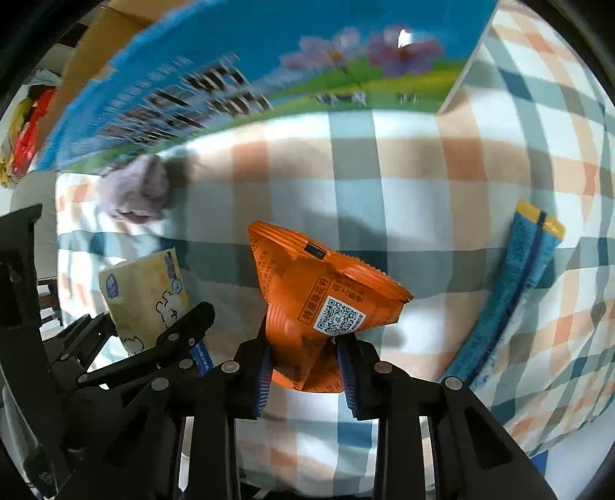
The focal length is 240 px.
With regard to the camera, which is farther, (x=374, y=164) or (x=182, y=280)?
(x=182, y=280)

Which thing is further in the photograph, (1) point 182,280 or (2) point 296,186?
(1) point 182,280

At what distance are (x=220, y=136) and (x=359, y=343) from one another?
165mm

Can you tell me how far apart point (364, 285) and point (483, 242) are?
0.322 ft

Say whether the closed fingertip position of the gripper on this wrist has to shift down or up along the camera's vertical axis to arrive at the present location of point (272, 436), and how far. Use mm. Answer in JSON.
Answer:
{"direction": "down", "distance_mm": 136}

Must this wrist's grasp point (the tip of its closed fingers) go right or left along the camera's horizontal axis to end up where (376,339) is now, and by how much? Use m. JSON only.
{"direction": "right", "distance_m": 0.047}

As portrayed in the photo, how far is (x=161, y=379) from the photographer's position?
63mm

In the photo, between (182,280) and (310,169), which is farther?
(182,280)

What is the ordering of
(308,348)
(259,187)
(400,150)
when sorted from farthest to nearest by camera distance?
1. (259,187)
2. (400,150)
3. (308,348)

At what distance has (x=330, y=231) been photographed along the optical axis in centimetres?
14.6

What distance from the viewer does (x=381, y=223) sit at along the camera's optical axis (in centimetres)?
13.7

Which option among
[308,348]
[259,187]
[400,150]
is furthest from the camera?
[259,187]

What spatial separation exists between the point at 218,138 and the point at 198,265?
3.91 inches

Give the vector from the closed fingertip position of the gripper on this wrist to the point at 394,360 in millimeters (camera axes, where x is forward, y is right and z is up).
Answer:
(20, 61, -34)

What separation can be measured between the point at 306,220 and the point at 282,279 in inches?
2.43

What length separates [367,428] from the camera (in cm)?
16.0

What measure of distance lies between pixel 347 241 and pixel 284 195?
0.163ft

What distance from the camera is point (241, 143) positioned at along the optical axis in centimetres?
15.0

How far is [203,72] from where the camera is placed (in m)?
0.084

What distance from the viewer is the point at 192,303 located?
0.178m

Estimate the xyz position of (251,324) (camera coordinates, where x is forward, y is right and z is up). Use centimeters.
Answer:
(16.9, -4.0, -4.7)

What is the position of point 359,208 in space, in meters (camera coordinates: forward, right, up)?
(0.139, 0.033, 0.032)

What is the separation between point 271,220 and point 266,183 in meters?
0.026

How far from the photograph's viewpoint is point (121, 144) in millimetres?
137

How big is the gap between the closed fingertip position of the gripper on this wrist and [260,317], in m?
0.050

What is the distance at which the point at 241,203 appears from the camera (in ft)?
0.512

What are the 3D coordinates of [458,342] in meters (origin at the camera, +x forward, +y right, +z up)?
(0.136, 0.109, -0.058)
